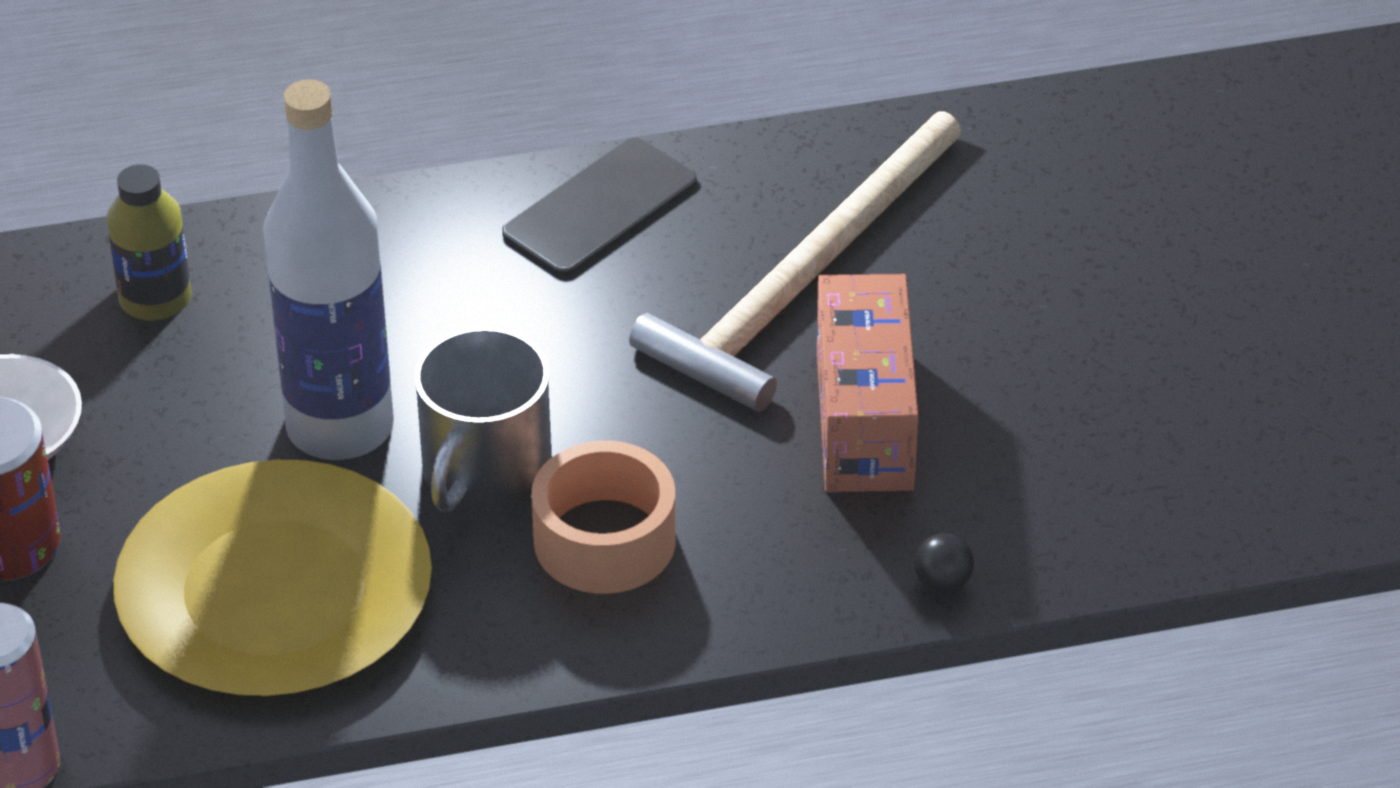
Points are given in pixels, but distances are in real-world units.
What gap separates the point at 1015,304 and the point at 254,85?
1.648 metres

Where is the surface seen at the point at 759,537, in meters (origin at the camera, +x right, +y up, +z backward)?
(0.040, -0.098, -2.584)

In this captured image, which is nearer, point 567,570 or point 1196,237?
point 567,570

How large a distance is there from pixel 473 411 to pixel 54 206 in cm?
151.9

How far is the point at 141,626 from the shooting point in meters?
2.509

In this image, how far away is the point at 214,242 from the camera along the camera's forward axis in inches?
109.92

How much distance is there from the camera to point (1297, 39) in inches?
116.20

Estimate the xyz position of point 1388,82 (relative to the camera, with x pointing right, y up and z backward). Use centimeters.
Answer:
(52.9, 23.9, -291.5)

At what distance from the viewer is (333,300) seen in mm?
2528

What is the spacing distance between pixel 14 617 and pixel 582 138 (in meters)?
1.852

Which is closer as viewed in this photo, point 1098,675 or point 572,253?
point 572,253

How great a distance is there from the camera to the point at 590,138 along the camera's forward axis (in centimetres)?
413.6

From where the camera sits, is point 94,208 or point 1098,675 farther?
point 94,208

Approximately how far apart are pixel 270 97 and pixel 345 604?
68.11 inches

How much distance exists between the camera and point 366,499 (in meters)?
2.591

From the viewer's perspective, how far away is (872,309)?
263.3 cm

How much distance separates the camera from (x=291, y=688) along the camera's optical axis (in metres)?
2.469
